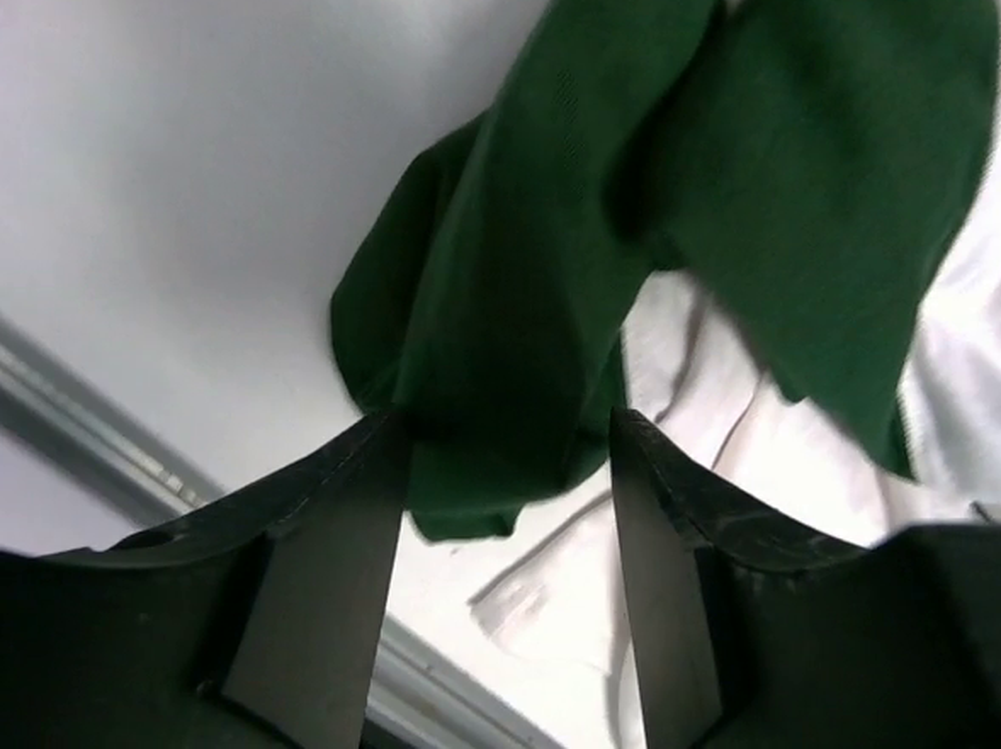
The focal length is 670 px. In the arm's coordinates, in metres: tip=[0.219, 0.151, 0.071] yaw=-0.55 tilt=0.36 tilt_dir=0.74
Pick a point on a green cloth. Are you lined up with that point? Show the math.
Green cloth: pixel (787, 146)
Spot straight below the gripper: (507, 422)
Offset right in the image ≈ 0.054 m
Offset up in the image ≈ 0.059 m
Image right, in the arm's axes = (cos(yaw), sin(yaw)) = (cos(-0.55), sin(-0.55)) = (0.853, -0.523)
Image up, in the arm's axes = (-sin(yaw), cos(yaw)) = (0.523, 0.853)
Move = offset right × image right + offset up × image up = 0.054 × (0.853, -0.523) + 0.059 × (0.523, 0.853) = (0.077, 0.022) m
Goal = tip + move = (0.219, 0.151) + (0.077, 0.022) = (0.296, 0.173) m
Length of the move = √(0.077² + 0.022²) = 0.080 m
Lined up (within 0.02 m)? 0.080 ≥ 0.02, so no
